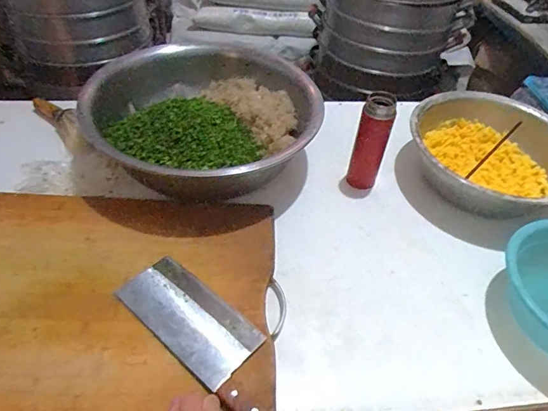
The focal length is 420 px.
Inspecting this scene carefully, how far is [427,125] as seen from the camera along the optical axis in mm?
997

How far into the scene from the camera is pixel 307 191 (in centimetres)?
89.3

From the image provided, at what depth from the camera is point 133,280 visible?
68.9cm

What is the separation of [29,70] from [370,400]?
6.638 feet

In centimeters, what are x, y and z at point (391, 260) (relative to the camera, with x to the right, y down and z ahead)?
(22.0, 10.4, 78.6)

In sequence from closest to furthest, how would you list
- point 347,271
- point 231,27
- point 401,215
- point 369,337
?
point 369,337
point 347,271
point 401,215
point 231,27

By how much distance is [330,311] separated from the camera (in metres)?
0.695

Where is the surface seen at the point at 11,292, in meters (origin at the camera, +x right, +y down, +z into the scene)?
(-0.409, 0.135, 0.668)

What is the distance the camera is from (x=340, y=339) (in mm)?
661

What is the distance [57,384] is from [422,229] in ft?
2.237

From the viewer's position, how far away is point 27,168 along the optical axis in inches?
32.81

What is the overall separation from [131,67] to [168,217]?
37.5cm

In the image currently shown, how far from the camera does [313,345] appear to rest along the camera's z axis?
2.135 ft

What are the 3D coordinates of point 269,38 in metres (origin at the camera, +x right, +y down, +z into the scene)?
(-0.024, -0.884, 2.235)

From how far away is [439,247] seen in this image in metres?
0.813

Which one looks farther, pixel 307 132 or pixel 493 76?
pixel 493 76

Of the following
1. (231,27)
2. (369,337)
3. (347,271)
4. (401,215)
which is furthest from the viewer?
(231,27)

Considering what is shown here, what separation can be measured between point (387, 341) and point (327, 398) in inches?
5.33

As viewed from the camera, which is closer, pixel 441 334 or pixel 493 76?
pixel 441 334

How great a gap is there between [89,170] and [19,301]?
30.0 centimetres

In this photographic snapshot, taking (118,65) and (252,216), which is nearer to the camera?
(252,216)

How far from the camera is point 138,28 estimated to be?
5.627 feet

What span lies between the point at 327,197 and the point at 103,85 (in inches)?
21.71
